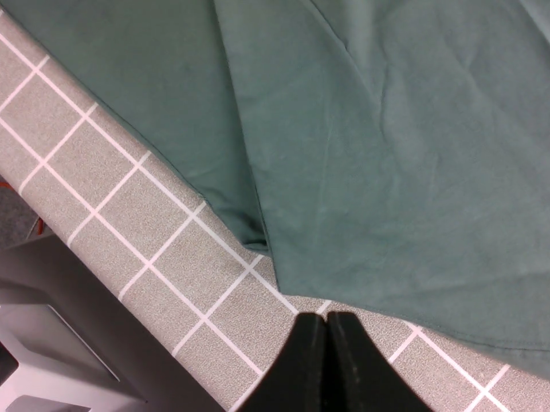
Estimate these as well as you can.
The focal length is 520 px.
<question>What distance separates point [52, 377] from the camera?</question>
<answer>387 millimeters.</answer>
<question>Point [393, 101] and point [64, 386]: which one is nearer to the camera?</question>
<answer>Point [393, 101].</answer>
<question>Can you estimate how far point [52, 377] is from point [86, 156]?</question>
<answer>165 millimeters.</answer>
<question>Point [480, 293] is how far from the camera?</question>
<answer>289 millimeters.</answer>
